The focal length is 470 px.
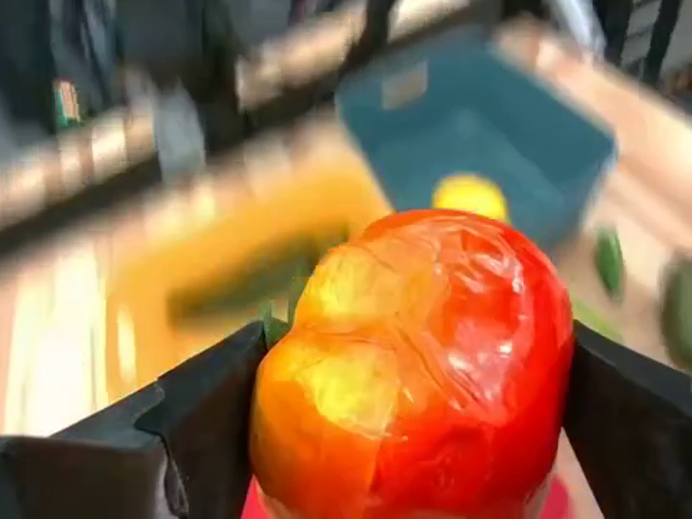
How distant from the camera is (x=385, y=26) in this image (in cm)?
49.5

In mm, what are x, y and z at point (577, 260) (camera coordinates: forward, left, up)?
(337, -171, -1)

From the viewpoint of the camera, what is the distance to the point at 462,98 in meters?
0.447

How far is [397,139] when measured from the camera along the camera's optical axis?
457 millimetres

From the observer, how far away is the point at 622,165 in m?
0.377

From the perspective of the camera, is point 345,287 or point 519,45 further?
point 519,45

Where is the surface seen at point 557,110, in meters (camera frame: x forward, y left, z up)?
(0.341, -0.158, 0.111)

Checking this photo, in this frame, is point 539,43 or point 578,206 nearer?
point 578,206

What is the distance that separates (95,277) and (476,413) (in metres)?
0.476

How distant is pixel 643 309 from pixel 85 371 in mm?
435

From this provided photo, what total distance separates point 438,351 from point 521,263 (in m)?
0.026

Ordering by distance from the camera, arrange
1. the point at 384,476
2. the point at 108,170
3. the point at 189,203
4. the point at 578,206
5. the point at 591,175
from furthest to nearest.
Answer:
the point at 108,170
the point at 189,203
the point at 578,206
the point at 591,175
the point at 384,476

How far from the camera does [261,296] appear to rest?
37.9 cm

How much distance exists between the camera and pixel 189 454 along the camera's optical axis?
67mm

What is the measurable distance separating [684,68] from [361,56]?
1650mm

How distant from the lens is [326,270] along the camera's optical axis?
95 mm

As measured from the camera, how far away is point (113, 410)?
0.221 feet

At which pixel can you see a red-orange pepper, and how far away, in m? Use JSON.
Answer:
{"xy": [413, 366], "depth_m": 0.076}
